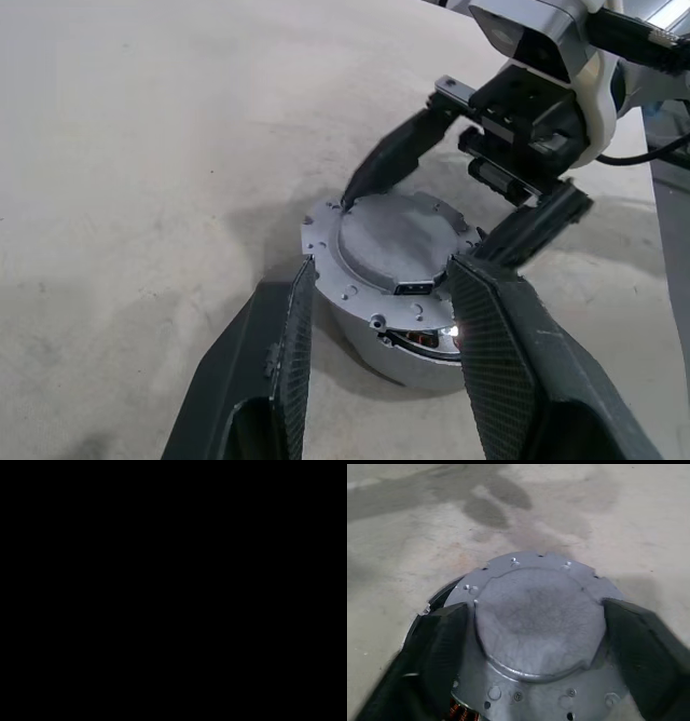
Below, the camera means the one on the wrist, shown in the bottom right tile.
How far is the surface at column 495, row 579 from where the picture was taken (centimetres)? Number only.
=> 11.1
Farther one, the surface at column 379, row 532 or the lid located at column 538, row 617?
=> surface at column 379, row 532
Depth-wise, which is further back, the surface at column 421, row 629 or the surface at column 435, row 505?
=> surface at column 435, row 505
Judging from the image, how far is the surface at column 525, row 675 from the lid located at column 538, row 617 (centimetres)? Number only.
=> 2.7
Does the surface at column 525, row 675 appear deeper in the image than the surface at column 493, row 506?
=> Nope.
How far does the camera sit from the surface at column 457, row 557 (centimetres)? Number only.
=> 17.6
